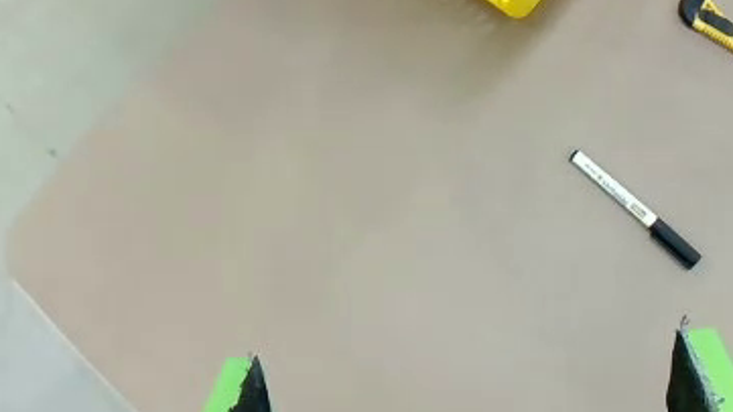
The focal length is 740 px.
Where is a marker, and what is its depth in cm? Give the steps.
Pixel: (622, 195)
Opposite edges: (575, 151), (695, 263)
Size in pixels = sqrt((695 - 575)^2 + (263 - 151)^2) = 164 px
True size ≈ 13.7 cm
Distance from the camera = focal length * true size / size in pixels = 740 * 13.7 / 164 = 61.8 cm
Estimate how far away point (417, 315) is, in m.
0.563
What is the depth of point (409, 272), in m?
0.574
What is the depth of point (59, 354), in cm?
137.7
